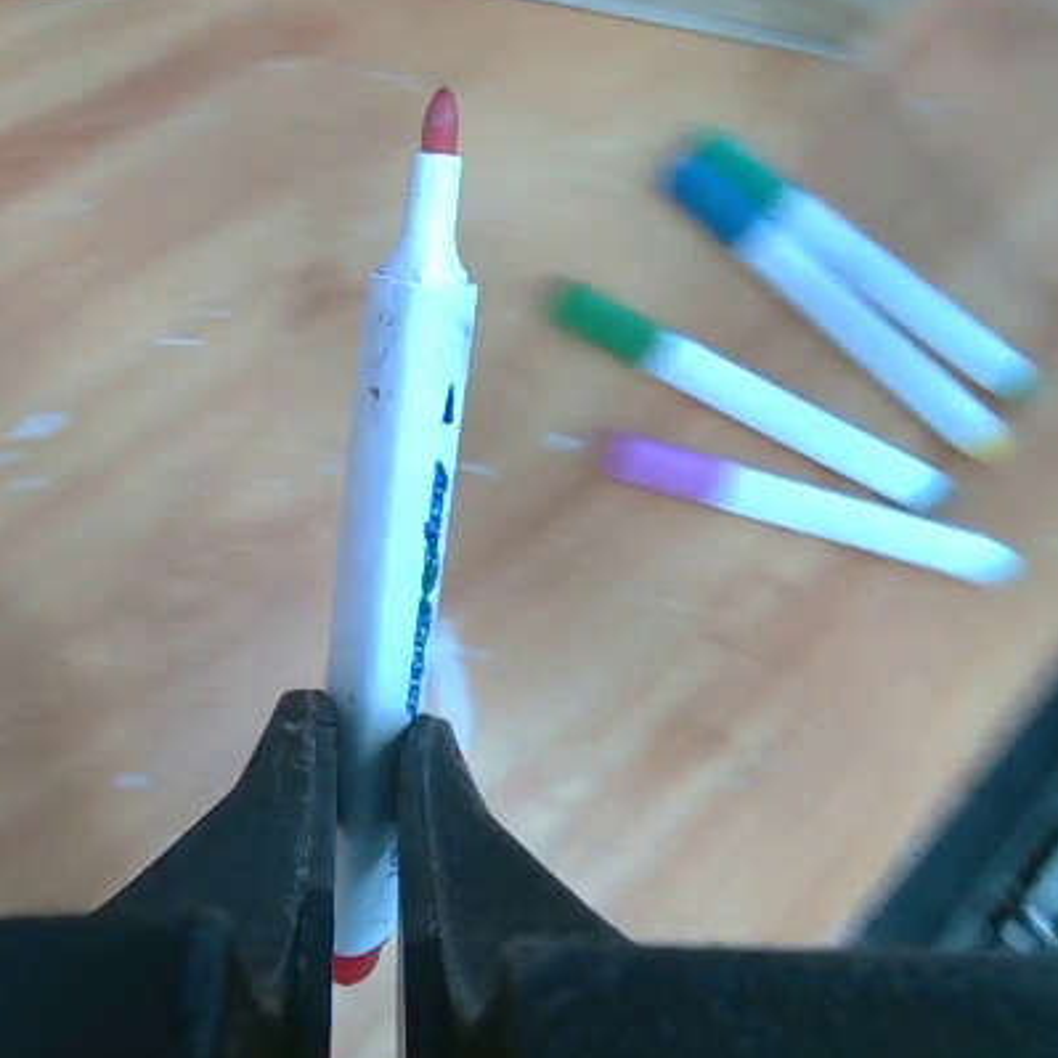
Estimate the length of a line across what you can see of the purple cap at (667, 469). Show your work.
True size: about 3.2 cm
Edges: (600, 451), (723, 484)
Size in pixels = sqrt((723 - 600)^2 + (484 - 451)^2) = 127 px
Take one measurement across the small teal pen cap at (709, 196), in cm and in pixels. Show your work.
True size: about 2.7 cm
Edges: (672, 164), (746, 228)
Size in pixels = sqrt((746 - 672)^2 + (228 - 164)^2) = 98 px
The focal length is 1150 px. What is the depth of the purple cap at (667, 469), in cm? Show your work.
Distance = focal length * true size / size in pixels = 1150 * 3.2 / 127 = 29.0 cm
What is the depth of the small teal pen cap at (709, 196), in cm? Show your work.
Distance = focal length * true size / size in pixels = 1150 * 2.7 / 98 = 31.7 cm
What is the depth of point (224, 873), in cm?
8.8
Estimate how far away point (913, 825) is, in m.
0.292
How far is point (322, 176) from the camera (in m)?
0.284
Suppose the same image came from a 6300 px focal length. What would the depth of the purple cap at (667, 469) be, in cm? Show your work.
Distance = focal length * true size / size in pixels = 6300 * 3.2 / 127 = 158.7 cm
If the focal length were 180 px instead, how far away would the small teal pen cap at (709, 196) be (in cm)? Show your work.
Distance = focal length * true size / size in pixels = 180 * 2.7 / 98 = 5.0 cm
